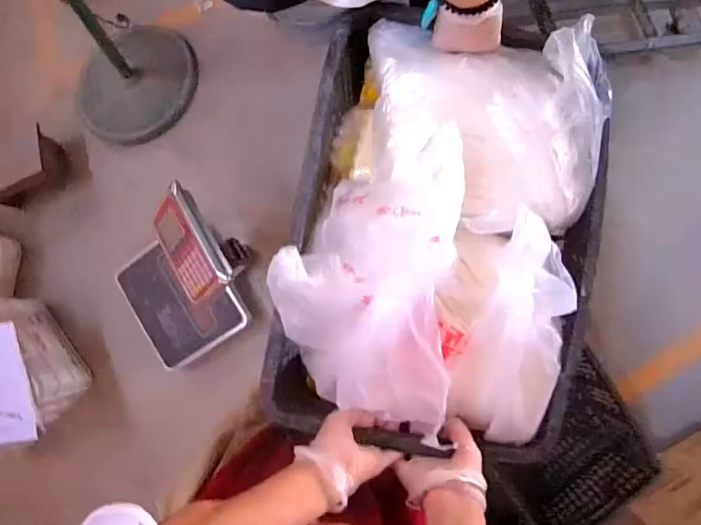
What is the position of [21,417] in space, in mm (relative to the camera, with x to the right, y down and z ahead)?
(-874, 444, 1108)

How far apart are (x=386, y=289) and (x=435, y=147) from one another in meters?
0.138

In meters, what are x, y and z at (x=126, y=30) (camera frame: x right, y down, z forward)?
(-0.741, -0.767, 1.434)

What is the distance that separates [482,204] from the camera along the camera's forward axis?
52.0cm

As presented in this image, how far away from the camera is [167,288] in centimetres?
128.6

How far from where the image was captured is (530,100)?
0.517 m

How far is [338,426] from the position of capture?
485mm

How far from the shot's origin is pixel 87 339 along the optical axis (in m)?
1.418

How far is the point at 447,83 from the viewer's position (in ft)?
1.695

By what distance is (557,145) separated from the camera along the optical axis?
519mm

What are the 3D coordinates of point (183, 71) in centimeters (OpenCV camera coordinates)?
(-51.5, -59.1, 142.7)

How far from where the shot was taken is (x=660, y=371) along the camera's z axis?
6.352 ft

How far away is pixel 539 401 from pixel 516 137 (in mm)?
284

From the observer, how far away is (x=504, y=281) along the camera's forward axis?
0.460 meters

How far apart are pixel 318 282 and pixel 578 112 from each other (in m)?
0.350
